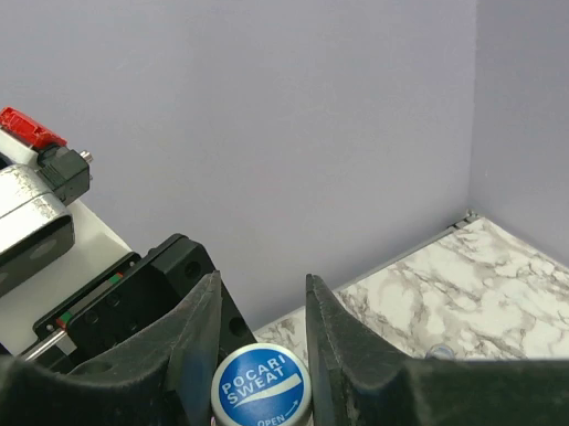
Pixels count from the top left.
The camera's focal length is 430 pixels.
Operator: I'm trying to figure out how much farther back the point at <552, 293> is than the point at <125, 131>. Any idea, in mm? A rough figure will do.
Robot: 172
Operator: Depth estimate for the point at <450, 216>, please. Use mm. A rough figure will do.
Robot: 952
Operator: How far are the point at <450, 216> and the point at <176, 117> from each other, in mm? A rough figure will do.
Robot: 643
Operator: As seen in the photo, which lies farther from the camera: the point at <508, 120> or the point at <176, 117>?
Robot: point at <508, 120>
Operator: If I'm looking through this camera, how far away is the point at <413, 107>, in mm? A rough figure will do.
Robot: 758
Operator: How far away from the viewer does the point at <46, 59> sit, in mm? A rough figure will do.
Robot: 490
